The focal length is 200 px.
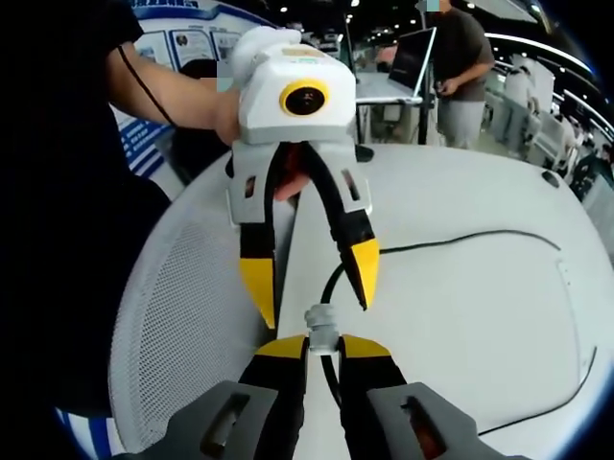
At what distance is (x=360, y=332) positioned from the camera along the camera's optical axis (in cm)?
22.5

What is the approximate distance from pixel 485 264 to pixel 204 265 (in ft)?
1.376

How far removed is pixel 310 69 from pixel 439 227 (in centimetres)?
32.6

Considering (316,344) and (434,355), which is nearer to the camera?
(316,344)

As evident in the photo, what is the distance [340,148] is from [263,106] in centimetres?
6.6

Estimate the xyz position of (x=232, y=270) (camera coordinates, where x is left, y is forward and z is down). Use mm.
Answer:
(115, 261, 45)

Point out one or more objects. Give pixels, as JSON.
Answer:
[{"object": "small grey cable gland", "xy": [322, 327]}]

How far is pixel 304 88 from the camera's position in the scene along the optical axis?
0.084 metres

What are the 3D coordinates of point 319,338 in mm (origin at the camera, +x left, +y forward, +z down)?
(-2, 108, 59)

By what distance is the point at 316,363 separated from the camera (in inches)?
8.15

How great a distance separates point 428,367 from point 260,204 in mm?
249

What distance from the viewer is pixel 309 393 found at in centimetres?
18.3

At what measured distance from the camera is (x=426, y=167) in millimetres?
430

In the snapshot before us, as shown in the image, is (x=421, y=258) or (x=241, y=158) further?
(x=421, y=258)

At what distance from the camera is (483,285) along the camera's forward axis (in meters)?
0.225

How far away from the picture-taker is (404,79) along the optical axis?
43.7 cm

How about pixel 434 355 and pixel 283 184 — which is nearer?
pixel 283 184

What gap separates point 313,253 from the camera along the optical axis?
31.4 cm
